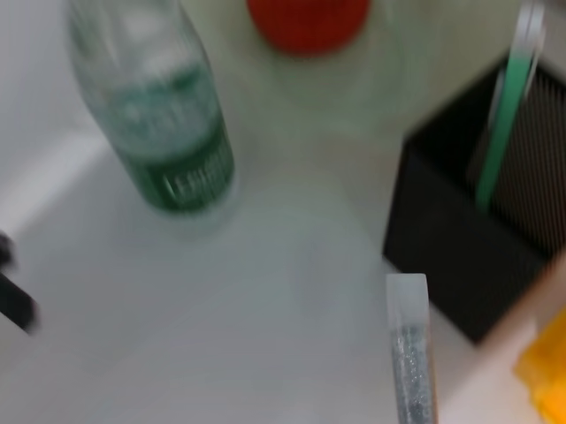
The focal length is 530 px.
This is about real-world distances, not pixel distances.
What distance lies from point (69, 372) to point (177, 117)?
0.156 m

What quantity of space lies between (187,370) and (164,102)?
5.71 inches

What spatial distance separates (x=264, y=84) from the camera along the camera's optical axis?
373mm

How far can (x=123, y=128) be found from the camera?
243 mm

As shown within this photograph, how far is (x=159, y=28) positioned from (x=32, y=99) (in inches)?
8.35

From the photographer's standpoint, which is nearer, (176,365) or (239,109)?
(176,365)

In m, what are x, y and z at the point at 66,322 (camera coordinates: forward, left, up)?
(0.308, 0.127, -0.063)

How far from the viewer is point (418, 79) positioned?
369 mm

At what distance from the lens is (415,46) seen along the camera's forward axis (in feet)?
1.249

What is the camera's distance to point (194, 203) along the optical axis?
295 mm

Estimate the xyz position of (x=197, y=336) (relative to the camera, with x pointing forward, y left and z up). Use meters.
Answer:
(0.300, 0.051, -0.069)

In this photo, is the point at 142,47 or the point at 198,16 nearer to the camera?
the point at 142,47

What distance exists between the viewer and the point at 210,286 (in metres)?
0.313

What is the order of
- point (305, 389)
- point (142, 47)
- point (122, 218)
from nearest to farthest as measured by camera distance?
point (142, 47) < point (305, 389) < point (122, 218)

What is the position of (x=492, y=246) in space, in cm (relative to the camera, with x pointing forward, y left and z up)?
(22.2, -8.3, -1.4)

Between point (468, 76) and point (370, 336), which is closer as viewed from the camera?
point (370, 336)

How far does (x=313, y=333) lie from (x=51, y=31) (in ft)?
1.014

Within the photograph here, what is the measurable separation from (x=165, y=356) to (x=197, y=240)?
0.070 m

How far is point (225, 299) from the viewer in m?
0.309

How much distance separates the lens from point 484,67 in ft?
1.216

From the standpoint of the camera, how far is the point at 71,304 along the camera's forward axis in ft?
1.027

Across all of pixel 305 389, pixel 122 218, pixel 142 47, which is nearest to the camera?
pixel 142 47

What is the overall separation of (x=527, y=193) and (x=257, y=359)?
0.167 metres
